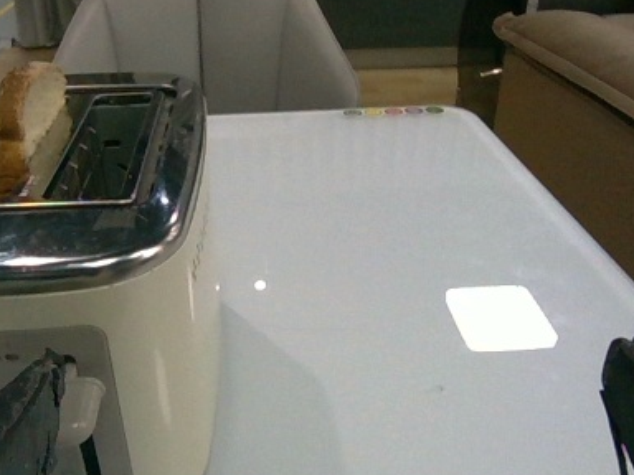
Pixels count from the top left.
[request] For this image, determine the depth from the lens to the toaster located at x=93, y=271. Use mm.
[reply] 258
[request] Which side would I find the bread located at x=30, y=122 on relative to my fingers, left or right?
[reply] left
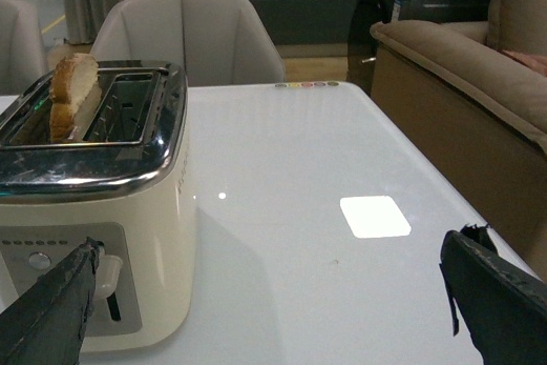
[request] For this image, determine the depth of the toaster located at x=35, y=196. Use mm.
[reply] 253
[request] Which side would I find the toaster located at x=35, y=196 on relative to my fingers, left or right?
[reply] left
